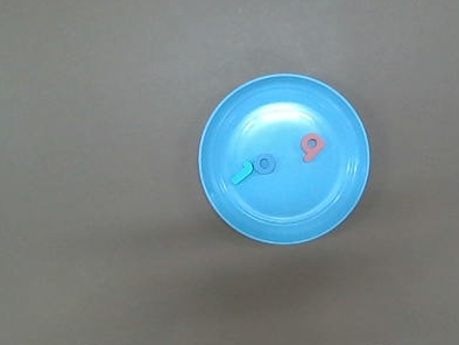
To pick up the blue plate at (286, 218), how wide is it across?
8 in
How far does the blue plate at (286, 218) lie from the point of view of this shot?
21 in
